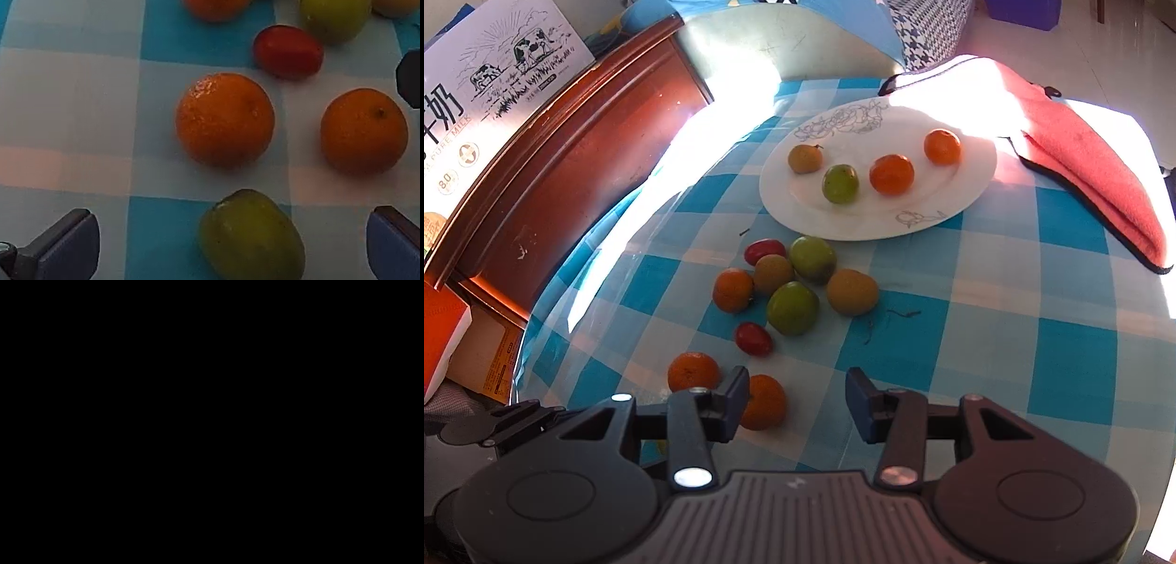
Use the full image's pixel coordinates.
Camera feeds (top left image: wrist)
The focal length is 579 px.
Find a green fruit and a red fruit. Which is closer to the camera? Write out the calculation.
Green fruit: pixel (250, 242), depth ~ 15.8 cm
Red fruit: pixel (287, 51), depth ~ 22.4 cm
Depths: 15.8 < 22.4
Closer: green fruit
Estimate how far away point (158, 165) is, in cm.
20.1
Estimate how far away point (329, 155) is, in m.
0.204
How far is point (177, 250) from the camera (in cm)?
18.5
